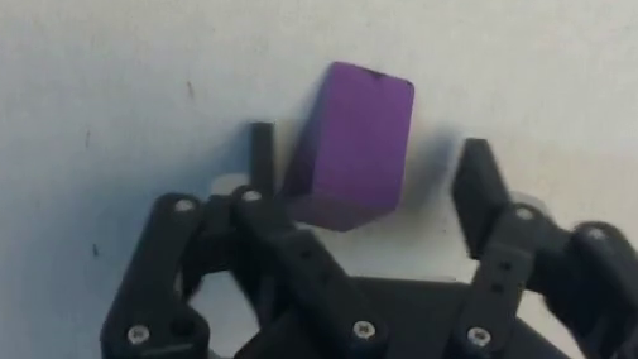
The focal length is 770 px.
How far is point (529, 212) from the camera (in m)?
0.19
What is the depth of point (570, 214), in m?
0.28
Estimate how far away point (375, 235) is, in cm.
27.5
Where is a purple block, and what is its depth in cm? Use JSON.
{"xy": [345, 172], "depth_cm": 22.4}
